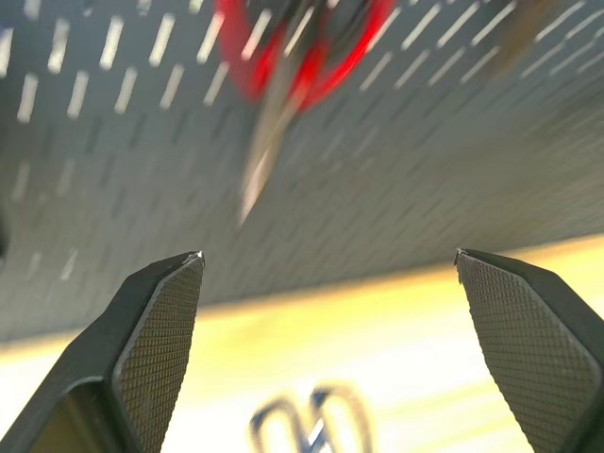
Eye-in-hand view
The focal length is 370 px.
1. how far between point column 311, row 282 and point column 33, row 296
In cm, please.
22.3 cm
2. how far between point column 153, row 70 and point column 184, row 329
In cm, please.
14.9 cm
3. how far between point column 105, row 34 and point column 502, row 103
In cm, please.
24.8 cm
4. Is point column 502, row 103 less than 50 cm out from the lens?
Yes
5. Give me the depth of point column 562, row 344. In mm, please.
64 mm
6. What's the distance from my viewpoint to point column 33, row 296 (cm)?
27.7 cm
